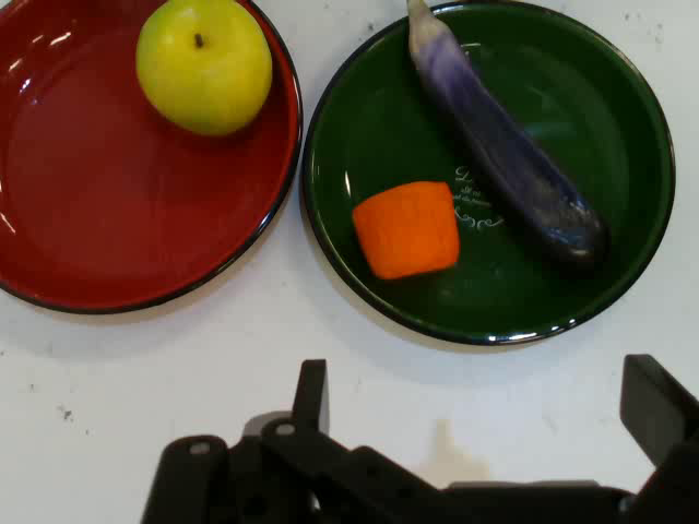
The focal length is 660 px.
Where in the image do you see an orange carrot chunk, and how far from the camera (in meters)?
[406, 229], 0.378 meters

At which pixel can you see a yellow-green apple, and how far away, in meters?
[204, 64], 0.397 meters

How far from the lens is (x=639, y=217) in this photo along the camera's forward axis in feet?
1.35

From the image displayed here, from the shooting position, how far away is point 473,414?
1.333ft

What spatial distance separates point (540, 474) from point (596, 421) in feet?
0.15

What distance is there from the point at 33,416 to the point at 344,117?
0.28 m

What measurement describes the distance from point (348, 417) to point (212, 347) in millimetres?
99

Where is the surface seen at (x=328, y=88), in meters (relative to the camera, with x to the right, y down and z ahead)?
(-0.014, -0.112, 0.428)

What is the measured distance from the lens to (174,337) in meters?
0.43

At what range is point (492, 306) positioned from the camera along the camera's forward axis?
16.44 inches

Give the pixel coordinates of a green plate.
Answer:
(613, 131)

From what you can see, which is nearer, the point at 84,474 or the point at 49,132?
the point at 84,474

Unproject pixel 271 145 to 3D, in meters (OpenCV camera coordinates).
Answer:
(-0.053, -0.079, 0.448)

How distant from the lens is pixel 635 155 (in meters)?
0.42

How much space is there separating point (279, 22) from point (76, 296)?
23.7cm

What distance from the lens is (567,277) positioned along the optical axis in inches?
16.14

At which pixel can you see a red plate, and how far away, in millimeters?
(64, 218), 451 millimeters

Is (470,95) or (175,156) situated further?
(175,156)

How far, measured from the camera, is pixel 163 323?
1.425 feet

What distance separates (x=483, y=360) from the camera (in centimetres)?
41.4

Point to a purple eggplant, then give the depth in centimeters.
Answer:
(502, 143), 40.5 centimeters
